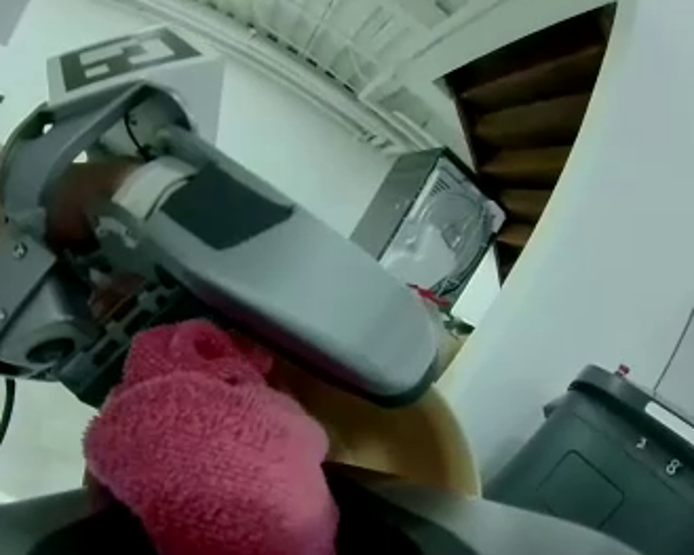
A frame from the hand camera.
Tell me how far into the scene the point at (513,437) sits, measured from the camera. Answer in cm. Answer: Approx. 93 cm.
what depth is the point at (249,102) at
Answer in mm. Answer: Approx. 3044 mm.
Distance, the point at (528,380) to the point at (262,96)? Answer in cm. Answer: Approx. 339 cm.
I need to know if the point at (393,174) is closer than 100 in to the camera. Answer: Yes.
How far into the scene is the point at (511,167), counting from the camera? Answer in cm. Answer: Approx. 214 cm.
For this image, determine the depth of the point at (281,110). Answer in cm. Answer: Approx. 317 cm.
